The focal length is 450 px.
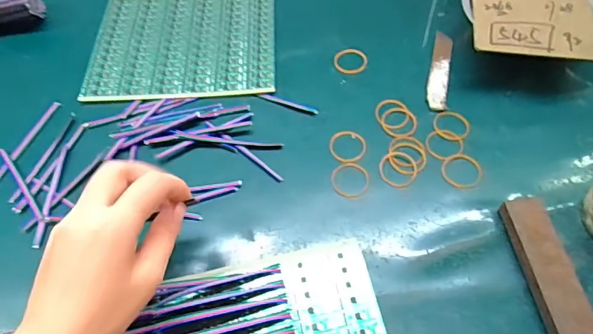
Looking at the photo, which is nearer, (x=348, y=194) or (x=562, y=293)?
(x=562, y=293)

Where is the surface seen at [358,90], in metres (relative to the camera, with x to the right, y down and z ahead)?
(0.063, -0.077, 0.450)

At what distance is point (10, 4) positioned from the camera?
0.486 m

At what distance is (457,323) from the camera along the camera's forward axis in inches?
12.83

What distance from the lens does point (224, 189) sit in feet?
1.276

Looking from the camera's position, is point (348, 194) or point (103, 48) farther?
point (103, 48)

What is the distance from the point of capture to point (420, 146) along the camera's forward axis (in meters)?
0.409

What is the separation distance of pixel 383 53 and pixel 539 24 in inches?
5.98

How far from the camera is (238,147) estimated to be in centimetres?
41.3

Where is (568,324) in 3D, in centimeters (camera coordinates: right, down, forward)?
(18.7, 10.8, 30.7)

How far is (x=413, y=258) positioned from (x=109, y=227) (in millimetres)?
225

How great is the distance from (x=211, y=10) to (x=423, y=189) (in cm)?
32.1

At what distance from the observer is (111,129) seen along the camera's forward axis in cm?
42.8

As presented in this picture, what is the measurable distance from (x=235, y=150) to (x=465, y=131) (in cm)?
21.5

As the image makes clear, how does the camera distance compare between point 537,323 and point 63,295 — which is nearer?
point 63,295

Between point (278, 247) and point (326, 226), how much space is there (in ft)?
0.142

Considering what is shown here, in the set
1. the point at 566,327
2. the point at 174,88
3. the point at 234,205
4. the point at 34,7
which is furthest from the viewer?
the point at 34,7

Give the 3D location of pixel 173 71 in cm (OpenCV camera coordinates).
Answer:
(-12.8, -9.9, 46.5)

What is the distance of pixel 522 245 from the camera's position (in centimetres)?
34.4

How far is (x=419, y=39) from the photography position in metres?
0.484

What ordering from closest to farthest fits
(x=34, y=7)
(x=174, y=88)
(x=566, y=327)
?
(x=566, y=327) → (x=174, y=88) → (x=34, y=7)

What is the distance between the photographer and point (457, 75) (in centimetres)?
46.4

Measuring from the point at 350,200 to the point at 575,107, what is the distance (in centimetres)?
25.1
